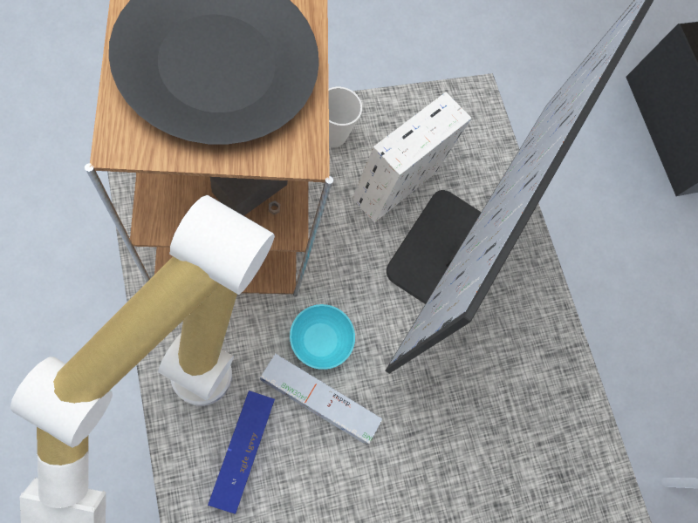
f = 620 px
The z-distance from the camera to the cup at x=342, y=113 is 47 in.
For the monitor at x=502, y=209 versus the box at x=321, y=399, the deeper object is the box.
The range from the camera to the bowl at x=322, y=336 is 42 in.
